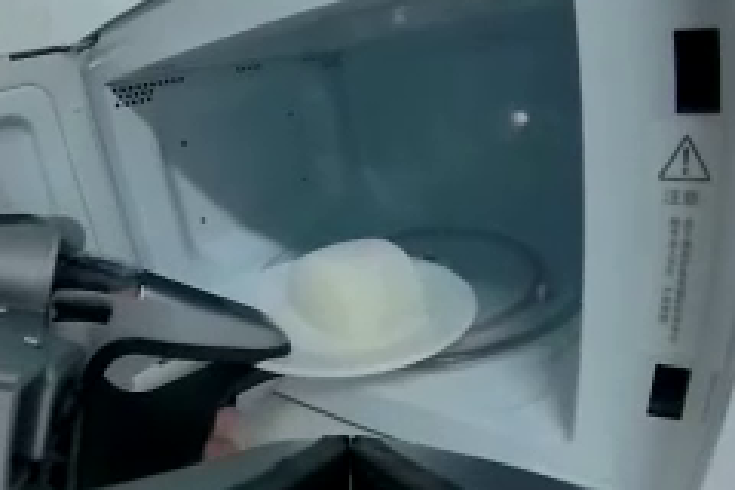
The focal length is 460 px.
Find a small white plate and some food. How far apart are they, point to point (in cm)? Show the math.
Small white plate: pixel (316, 353), depth ~ 22.7 cm
Food: pixel (356, 295), depth ~ 24.4 cm
Offset across the image ~ 3.3 cm
Depth offset = 24.4 - 22.7 = 1.7 cm
Distance = sqrt(offset across the image**2 + depth offset**2) = sqrt(3.3**2 + 1.7**2) = 3.7 cm
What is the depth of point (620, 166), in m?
0.12
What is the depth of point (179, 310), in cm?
17.3
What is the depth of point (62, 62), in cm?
25.2
